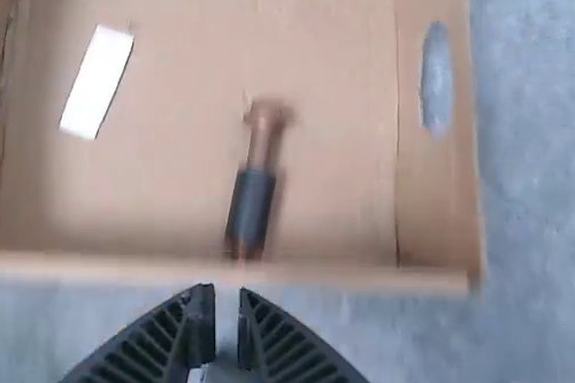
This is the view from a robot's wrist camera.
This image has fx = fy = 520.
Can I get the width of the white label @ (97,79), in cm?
1.9 cm
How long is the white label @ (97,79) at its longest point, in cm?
5.4 cm
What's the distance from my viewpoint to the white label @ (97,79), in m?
0.241 m
